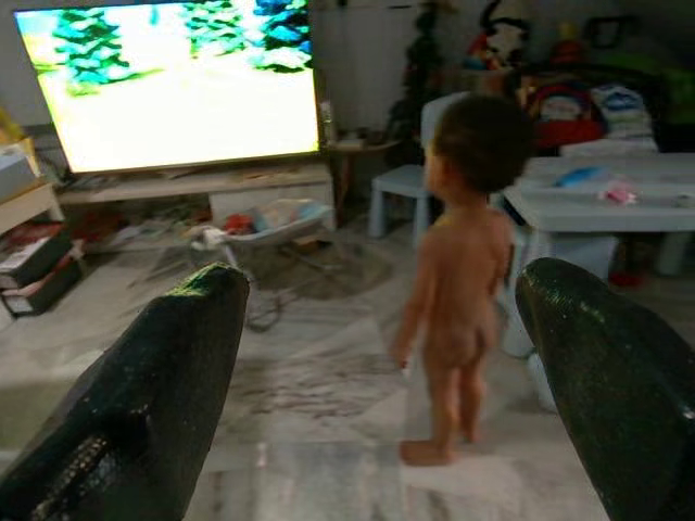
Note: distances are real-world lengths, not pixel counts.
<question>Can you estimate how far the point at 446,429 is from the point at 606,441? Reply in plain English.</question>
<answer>approx 36.9 inches</answer>
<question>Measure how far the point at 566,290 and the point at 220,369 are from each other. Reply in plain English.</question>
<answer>About 2.7 inches.</answer>
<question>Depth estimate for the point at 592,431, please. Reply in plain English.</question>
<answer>The depth is 3.0 inches.</answer>
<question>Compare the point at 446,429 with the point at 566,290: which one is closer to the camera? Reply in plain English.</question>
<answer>I'd say the point at 566,290.</answer>
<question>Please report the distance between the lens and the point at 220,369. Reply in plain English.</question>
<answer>The depth is 3.3 inches.</answer>
